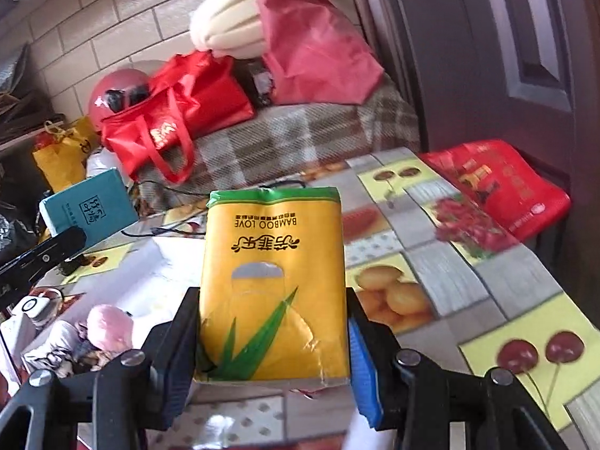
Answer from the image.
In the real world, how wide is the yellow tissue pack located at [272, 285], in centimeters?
About 4.6 cm.
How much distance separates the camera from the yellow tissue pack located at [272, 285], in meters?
0.100 m or so.
